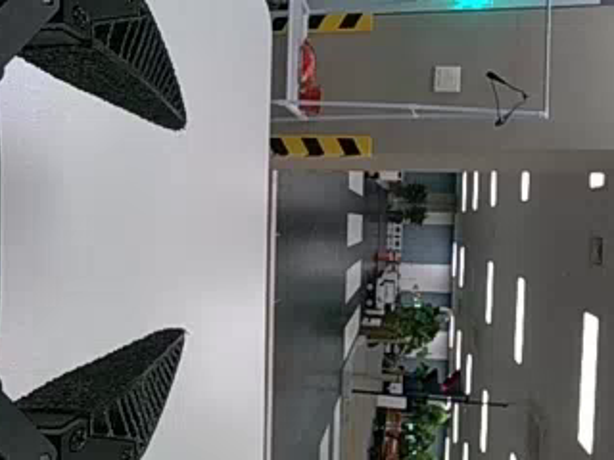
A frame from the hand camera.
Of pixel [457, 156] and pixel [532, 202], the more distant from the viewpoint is pixel [532, 202].
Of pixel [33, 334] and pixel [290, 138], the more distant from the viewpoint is pixel [290, 138].
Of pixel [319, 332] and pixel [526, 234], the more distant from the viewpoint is pixel [526, 234].
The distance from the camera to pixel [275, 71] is 2.18 meters.
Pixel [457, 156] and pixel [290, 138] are 0.87 meters apart.
